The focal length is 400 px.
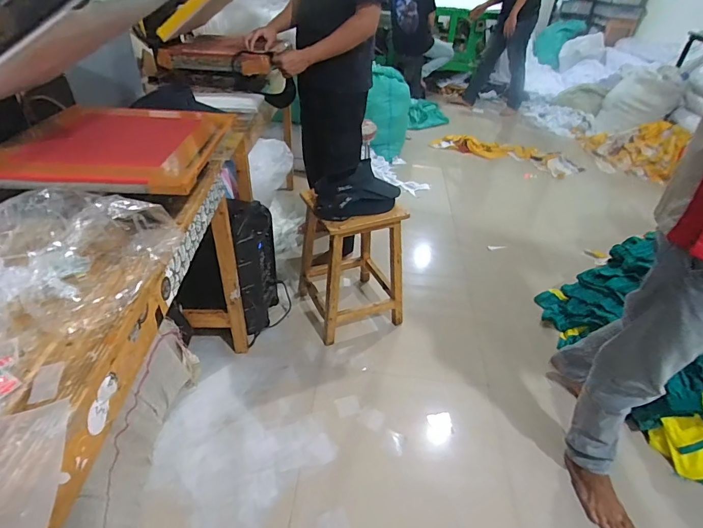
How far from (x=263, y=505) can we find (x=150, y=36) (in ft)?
5.117

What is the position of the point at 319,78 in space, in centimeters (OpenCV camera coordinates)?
(-12.2, -70.6, 153.9)

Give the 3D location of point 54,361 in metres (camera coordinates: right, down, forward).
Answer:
(-0.370, 0.121, 0.505)

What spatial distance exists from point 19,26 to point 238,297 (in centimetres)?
89.9

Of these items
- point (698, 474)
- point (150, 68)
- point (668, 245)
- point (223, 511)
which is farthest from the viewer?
point (150, 68)

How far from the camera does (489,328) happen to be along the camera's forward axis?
5.818 ft

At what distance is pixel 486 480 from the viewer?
3.796ft

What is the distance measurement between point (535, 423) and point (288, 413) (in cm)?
78.7

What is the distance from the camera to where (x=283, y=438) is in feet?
4.110

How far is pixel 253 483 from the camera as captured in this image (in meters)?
1.104

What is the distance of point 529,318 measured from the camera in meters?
1.686

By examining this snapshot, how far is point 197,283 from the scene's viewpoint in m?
1.344

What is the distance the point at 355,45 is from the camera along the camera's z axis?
4.462 feet

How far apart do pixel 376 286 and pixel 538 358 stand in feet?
2.285

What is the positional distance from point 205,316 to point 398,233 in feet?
2.307

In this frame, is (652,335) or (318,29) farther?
(318,29)

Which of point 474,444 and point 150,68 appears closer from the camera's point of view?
point 474,444

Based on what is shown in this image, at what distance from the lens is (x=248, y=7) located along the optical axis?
2.011 meters

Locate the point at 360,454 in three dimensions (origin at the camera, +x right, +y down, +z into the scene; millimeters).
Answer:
(27, 567, 1208)

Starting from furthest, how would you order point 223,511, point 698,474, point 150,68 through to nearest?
point 150,68 > point 698,474 > point 223,511

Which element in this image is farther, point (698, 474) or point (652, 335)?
point (698, 474)

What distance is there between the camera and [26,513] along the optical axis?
36.5 cm

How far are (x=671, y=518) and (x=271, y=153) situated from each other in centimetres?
169.3
